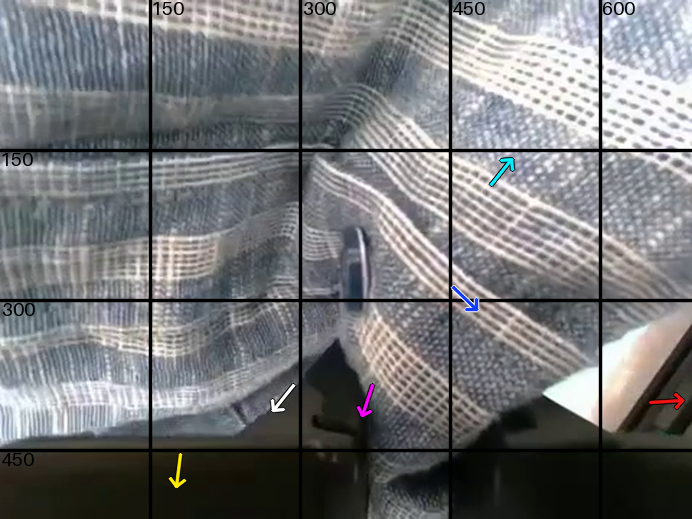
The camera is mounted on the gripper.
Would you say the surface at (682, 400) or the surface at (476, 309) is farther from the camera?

the surface at (682, 400)

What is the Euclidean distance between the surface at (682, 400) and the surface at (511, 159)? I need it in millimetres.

204 millimetres

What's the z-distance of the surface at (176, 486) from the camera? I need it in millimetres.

35 millimetres

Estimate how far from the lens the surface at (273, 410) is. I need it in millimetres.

64 millimetres

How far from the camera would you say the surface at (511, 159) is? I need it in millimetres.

59 millimetres

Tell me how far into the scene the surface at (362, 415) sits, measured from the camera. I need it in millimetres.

65 millimetres

